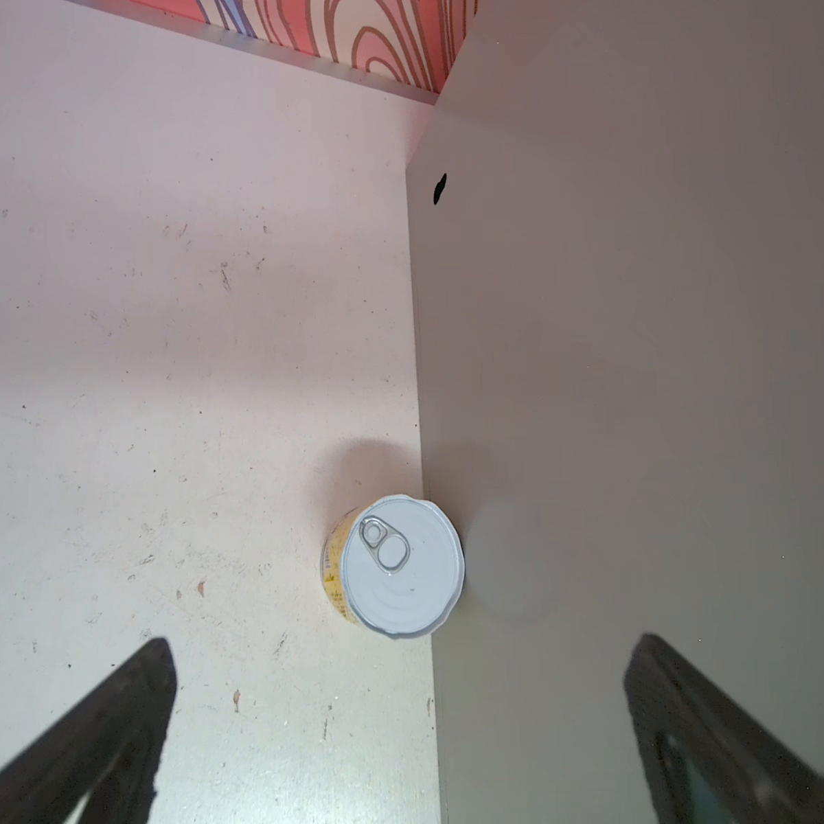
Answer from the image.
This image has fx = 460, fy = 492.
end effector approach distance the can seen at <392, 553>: 138 mm.
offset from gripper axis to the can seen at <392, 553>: Left 1 mm, then down 101 mm.
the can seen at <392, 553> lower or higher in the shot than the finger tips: Higher.
